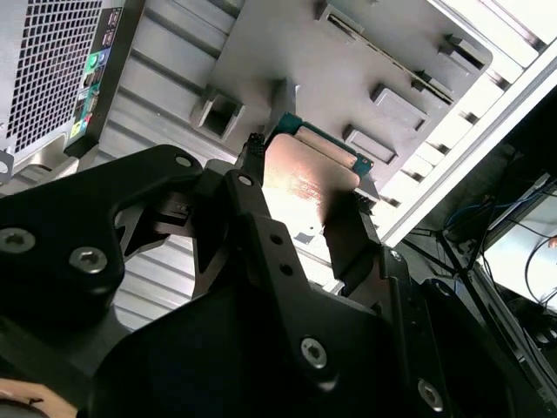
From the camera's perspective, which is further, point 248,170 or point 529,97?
point 529,97

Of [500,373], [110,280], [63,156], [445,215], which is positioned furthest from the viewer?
[445,215]

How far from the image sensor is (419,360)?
2.89 inches

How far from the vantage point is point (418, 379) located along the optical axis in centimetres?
6.9

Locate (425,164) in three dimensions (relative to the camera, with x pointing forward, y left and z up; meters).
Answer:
(0.377, -0.162, 0.047)

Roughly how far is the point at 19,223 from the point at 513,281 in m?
1.73

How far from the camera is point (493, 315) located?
101.6cm

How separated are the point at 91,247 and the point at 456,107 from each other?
36.6cm

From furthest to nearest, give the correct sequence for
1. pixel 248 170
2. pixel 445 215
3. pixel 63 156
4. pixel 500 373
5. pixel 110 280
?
pixel 445 215 > pixel 63 156 > pixel 248 170 > pixel 500 373 > pixel 110 280

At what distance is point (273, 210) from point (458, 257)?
119.2 cm

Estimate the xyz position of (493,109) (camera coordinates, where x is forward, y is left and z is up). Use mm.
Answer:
(342, -216, 98)

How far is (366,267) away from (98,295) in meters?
0.09

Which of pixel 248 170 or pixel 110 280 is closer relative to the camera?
pixel 110 280

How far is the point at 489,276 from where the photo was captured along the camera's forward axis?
3.632ft

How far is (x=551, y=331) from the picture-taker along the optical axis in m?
1.66

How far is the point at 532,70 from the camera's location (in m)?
0.32

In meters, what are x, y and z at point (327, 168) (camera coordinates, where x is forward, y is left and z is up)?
(0.143, -0.021, 0.016)

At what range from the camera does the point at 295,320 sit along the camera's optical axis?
67mm

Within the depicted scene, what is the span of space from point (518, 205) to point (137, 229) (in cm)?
127.5

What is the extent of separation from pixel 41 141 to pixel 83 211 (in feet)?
0.81

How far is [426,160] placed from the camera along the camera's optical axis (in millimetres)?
375

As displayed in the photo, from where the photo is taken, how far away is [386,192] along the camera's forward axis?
398mm

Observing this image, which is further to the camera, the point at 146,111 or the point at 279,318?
the point at 146,111
